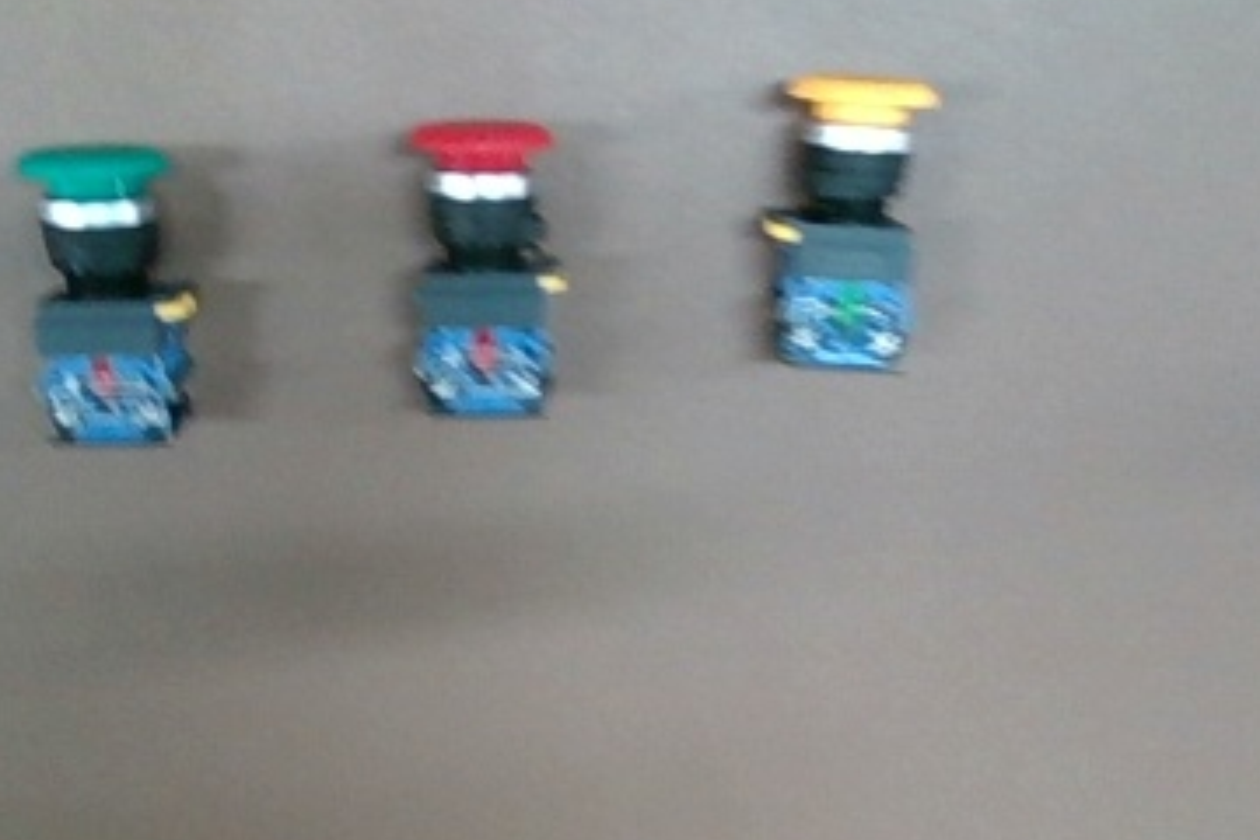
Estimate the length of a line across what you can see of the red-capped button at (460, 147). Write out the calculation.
Physical size: about 3.3 cm
Endpoints: (414, 147), (544, 147)
Size in the image = 544 - 414 = 130 px
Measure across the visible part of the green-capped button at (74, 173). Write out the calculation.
Physical size: about 3.4 cm
Endpoints: (19, 173), (159, 173)
Size in the image = 159 - 19 = 140 px
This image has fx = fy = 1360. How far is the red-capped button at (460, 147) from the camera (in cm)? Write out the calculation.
Depth = focal length * physical size / size in the image = 1360 * 3.3 / 130 = 34.5 cm
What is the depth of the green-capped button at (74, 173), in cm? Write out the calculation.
Depth = focal length * physical size / size in the image = 1360 * 3.4 / 140 = 33.0 cm
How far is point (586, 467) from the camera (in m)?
0.404
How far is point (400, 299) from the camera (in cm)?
38.7
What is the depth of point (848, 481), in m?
0.411
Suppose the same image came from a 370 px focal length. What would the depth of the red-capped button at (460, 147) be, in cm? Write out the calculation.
Depth = focal length * physical size / size in the image = 370 * 3.3 / 130 = 9.4 cm
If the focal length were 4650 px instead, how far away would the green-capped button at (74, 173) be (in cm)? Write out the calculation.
Depth = focal length * physical size / size in the image = 4650 * 3.4 / 140 = 112.9 cm
